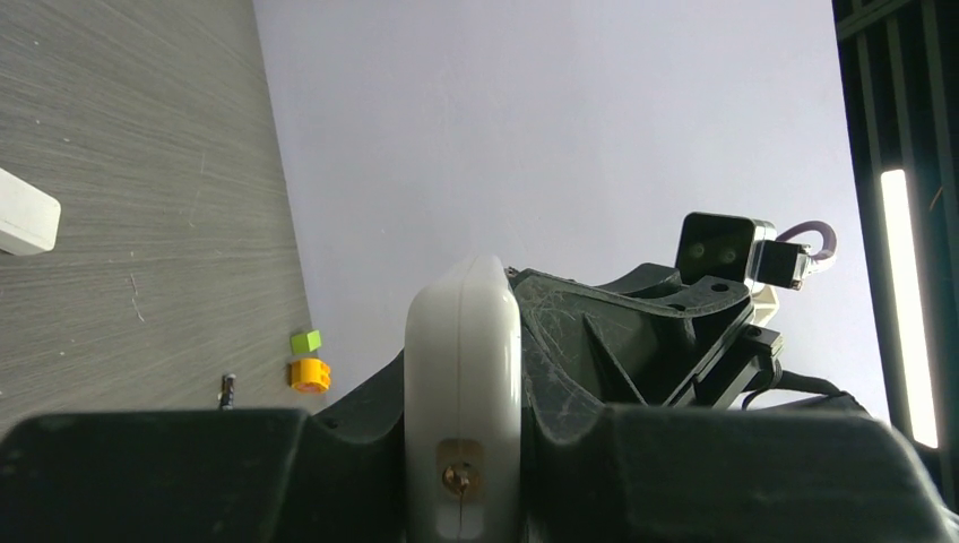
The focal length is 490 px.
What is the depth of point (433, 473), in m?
0.07
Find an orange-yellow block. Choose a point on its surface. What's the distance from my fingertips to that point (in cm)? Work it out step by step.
Where the fingertips would meet: at (468, 333), depth ≈ 14.9 cm
Orange-yellow block: at (308, 370), depth ≈ 64.3 cm
Ahead = object depth - fingertip depth = 64.3 - 14.9 = 49.4 cm
Right of the fingertips ≈ -22.3 cm
Down from the fingertips ≈ 11.1 cm
Straight-line distance = √(ahead² + right² + down²) = √(49.4² + (-22.3)² + 11.1²) = 55.3 cm
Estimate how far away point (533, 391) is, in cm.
8.9
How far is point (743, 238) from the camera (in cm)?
25.4
